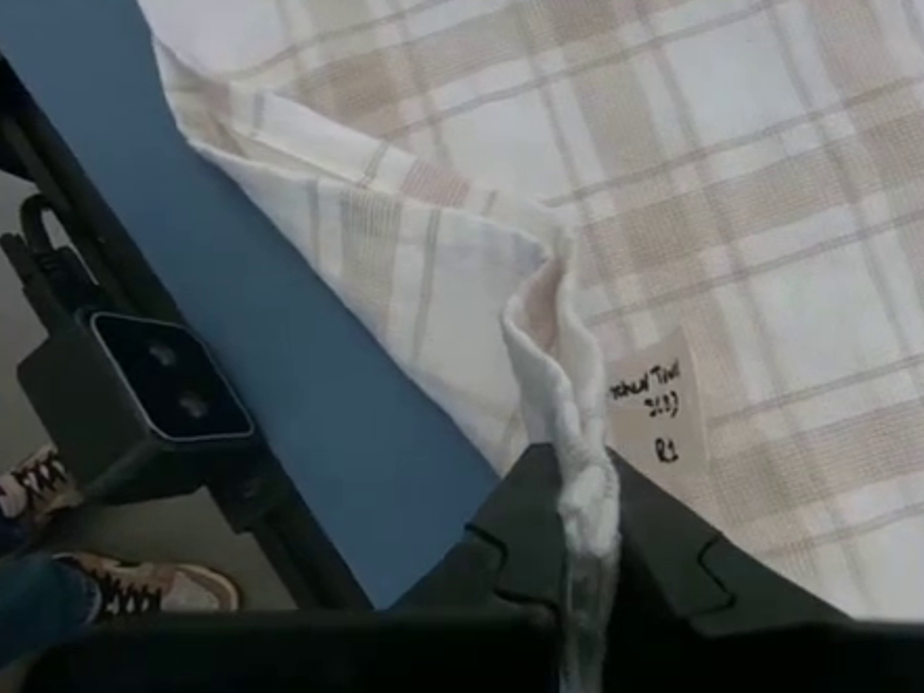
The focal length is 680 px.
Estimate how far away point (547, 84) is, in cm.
21.6
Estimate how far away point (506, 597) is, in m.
0.060
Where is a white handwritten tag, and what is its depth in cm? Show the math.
Location: (652, 382)
Endpoints: (644, 348), (665, 476)
Apparent size = √((665 − 644)² + (476 − 348)²) = 130 px
Physical size ≈ 3.8 cm
Depth = focal length × physical size ÷ apparent size = 680 × 3.8 ÷ 130 = 19.9 cm
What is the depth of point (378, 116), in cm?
22.2
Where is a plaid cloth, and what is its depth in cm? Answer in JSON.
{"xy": [849, 160], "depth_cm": 20.1}
